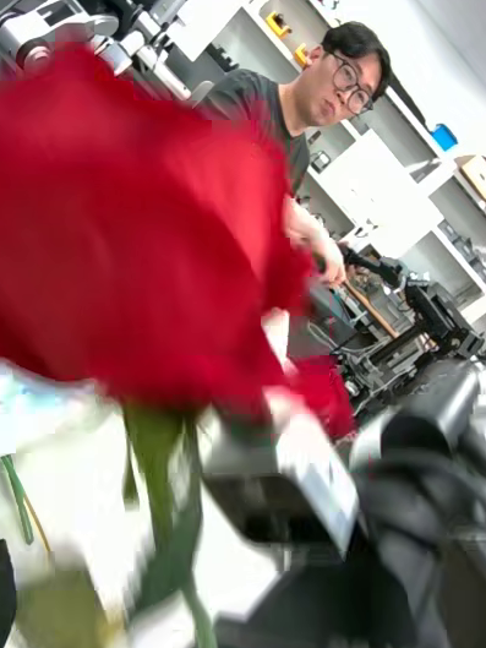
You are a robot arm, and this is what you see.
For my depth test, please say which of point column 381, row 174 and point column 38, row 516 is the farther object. point column 381, row 174
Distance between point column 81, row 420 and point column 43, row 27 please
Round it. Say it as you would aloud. one hundred seventy-seven centimetres
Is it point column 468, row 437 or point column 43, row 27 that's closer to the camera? point column 468, row 437
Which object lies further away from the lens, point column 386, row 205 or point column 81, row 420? point column 386, row 205
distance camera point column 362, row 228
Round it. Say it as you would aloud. three hundred five centimetres
